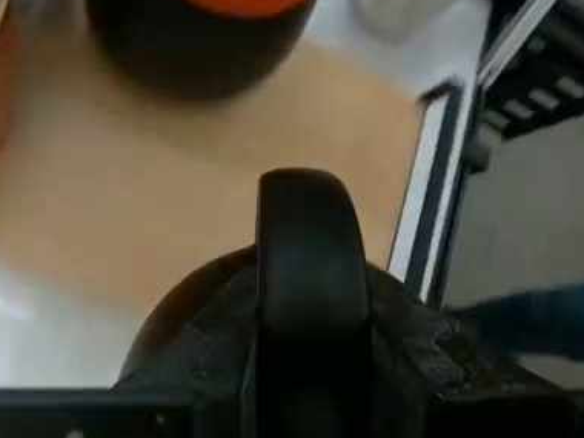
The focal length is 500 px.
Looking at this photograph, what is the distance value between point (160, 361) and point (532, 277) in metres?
2.033

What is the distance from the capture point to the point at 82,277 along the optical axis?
23.5cm

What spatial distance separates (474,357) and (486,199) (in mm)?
1902

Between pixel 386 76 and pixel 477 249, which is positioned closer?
pixel 386 76

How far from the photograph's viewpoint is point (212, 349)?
0.068m

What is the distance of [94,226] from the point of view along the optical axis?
0.241 m

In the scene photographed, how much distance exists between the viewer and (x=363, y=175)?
313mm

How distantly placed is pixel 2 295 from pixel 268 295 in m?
0.210

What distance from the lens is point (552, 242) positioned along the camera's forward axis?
1.956 m

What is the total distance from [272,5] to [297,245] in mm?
121

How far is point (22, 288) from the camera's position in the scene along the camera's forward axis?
0.792 feet

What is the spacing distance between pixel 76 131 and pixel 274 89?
11.7 centimetres

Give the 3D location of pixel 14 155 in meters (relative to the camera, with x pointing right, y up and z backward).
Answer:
(-0.134, 0.030, -0.231)

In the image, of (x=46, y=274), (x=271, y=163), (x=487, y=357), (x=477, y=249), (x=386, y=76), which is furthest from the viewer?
(x=477, y=249)

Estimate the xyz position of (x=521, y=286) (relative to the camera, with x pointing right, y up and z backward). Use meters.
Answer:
(0.821, -0.242, -1.843)

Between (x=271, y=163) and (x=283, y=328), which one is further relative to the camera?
(x=271, y=163)

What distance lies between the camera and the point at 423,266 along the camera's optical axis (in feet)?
0.964

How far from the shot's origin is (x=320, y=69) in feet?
1.029

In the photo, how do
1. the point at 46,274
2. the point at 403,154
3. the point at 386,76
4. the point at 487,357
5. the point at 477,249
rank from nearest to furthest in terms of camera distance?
the point at 487,357, the point at 46,274, the point at 403,154, the point at 386,76, the point at 477,249

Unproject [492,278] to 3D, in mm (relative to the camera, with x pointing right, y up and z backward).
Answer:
(698, -209, -1792)

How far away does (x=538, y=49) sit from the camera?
68.1cm

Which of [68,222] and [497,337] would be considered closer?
[68,222]

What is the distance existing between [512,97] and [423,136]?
518mm
